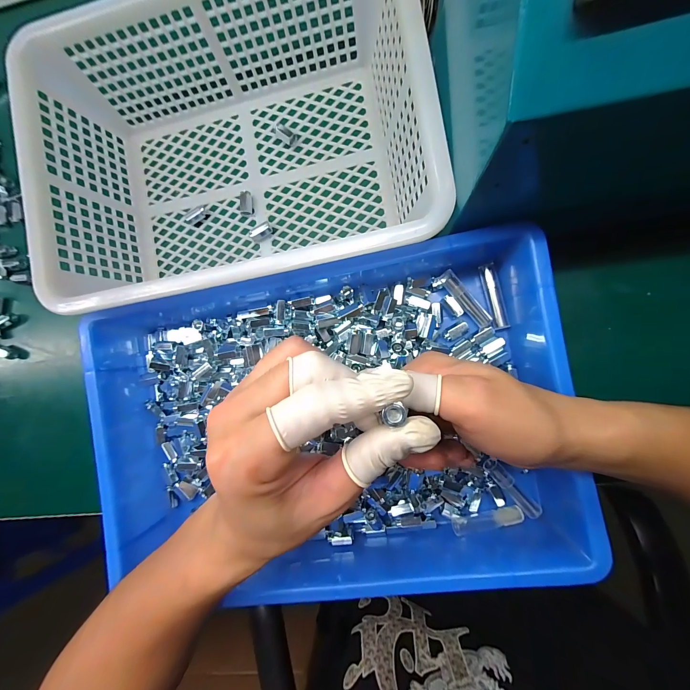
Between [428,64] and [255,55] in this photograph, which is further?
[255,55]

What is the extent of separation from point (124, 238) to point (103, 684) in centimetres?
33.4

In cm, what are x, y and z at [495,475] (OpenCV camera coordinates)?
(12.5, 10.9, 25.1)

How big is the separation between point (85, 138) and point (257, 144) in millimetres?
155

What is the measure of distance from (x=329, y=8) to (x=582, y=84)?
9.78 inches

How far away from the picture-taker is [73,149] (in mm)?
269

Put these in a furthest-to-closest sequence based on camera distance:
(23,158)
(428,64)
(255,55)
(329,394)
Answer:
1. (255,55)
2. (23,158)
3. (428,64)
4. (329,394)

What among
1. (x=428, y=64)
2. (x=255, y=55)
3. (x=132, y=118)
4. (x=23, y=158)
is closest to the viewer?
(x=428, y=64)

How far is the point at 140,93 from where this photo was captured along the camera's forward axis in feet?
0.94

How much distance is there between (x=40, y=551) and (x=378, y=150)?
1253 millimetres

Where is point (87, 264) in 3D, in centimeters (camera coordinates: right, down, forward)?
(-22.3, -7.0, 26.1)

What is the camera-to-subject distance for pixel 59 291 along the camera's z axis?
0.24m

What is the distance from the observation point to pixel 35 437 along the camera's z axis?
0.38 meters

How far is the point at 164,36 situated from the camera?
0.25m

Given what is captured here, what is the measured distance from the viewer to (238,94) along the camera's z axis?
29.6cm

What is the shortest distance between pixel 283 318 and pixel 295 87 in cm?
23.2

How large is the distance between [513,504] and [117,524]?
1.072ft

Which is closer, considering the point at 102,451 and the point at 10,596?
the point at 102,451

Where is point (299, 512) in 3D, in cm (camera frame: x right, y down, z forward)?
(-2.0, 7.2, 12.9)

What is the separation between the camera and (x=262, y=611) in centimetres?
42.6

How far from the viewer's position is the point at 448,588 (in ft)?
0.70

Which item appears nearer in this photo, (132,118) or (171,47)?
(171,47)

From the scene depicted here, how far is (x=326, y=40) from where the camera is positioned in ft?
0.87
